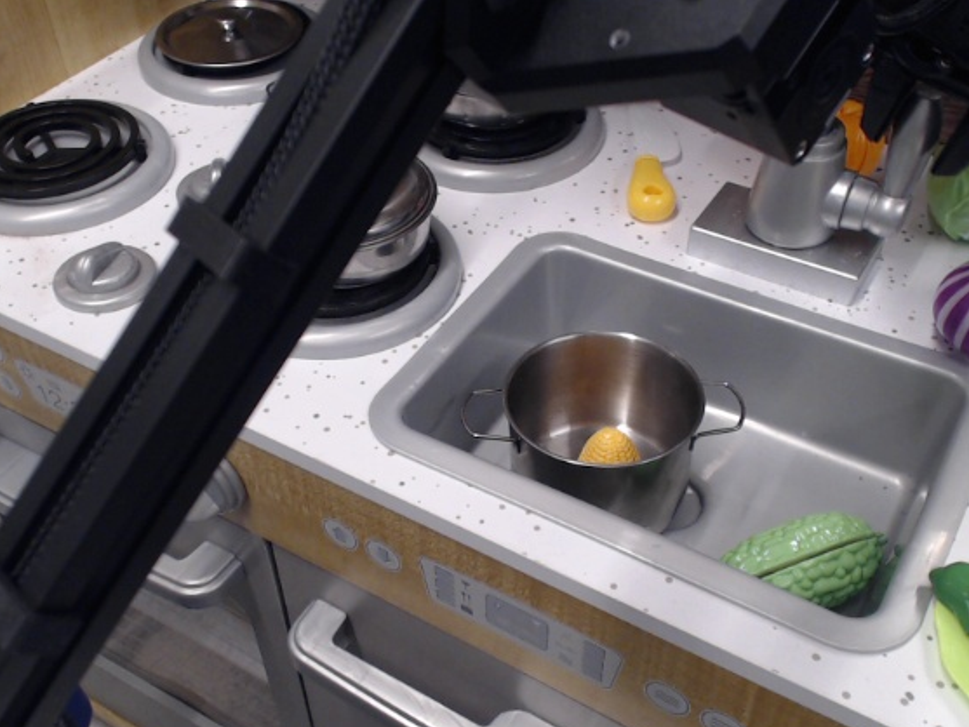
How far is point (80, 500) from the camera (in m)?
0.182
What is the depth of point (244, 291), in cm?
17.8
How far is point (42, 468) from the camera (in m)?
0.189
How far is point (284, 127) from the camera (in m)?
0.179
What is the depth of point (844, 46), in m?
0.198
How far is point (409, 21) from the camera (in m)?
0.174
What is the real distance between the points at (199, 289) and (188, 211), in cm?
1.6
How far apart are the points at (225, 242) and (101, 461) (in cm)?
4.3
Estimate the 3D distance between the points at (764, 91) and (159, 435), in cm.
12.1
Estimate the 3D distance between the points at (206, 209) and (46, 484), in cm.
5.6
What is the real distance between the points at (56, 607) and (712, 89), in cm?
14.3
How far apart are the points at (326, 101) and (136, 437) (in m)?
0.065
